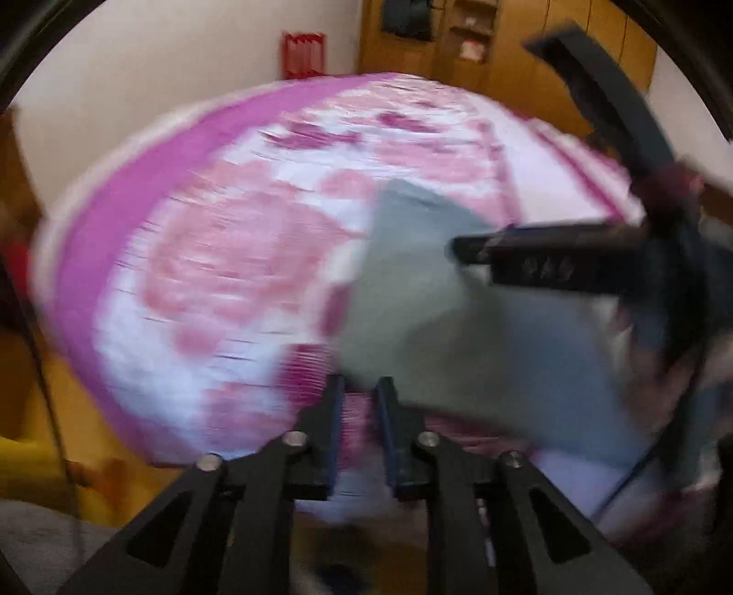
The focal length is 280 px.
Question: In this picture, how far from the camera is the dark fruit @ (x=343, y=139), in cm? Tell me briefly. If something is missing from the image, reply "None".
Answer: None

Question: Do you have the pants in sight? Write 1 for yes and 0 for no.
Answer: 1

